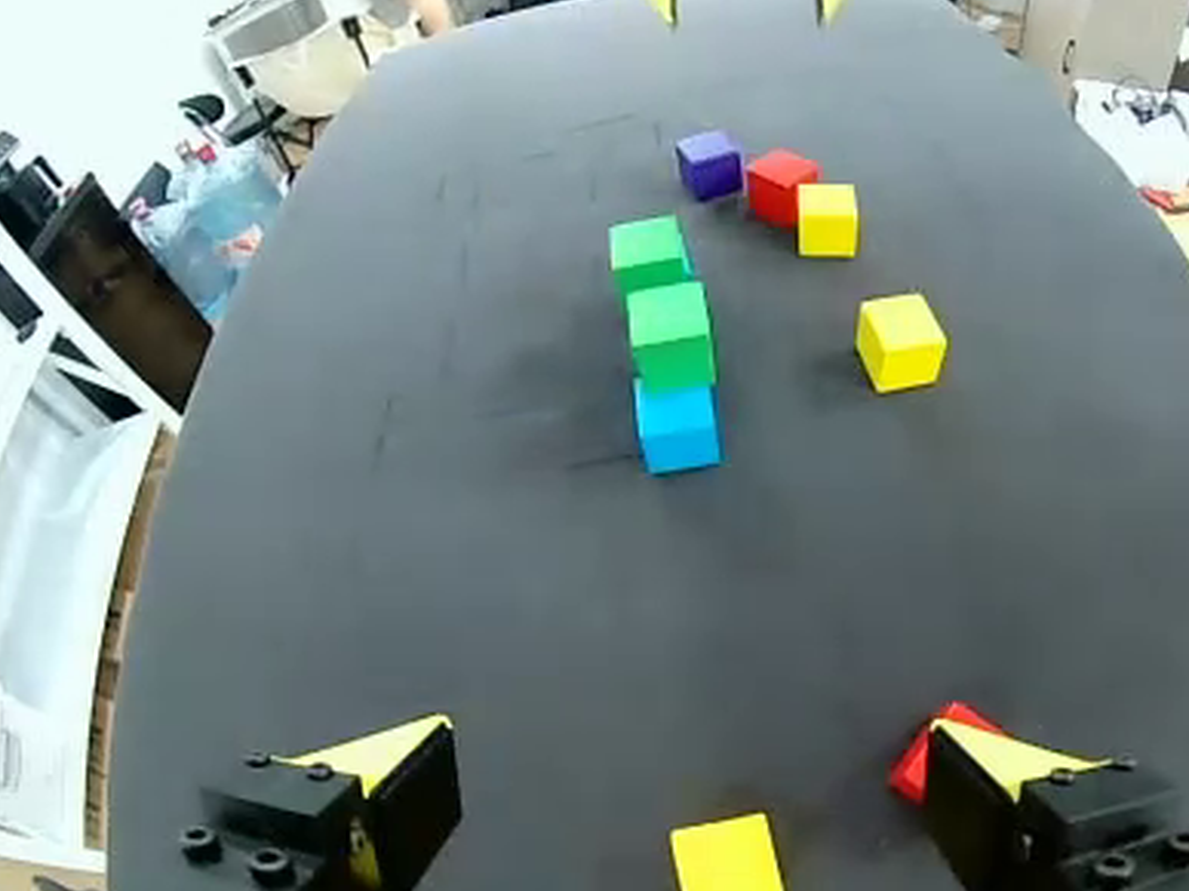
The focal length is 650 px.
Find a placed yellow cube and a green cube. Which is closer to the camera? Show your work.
Placed yellow cube: at (831, 219), depth ≈ 30.7 cm
Green cube: at (668, 317), depth ≈ 24.1 cm
Depths: 24.1 < 30.7
Closer: green cube
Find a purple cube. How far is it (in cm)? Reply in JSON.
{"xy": [708, 158], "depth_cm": 34.0}
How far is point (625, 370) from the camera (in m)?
0.308
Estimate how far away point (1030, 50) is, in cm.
159.6
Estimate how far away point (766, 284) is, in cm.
32.5
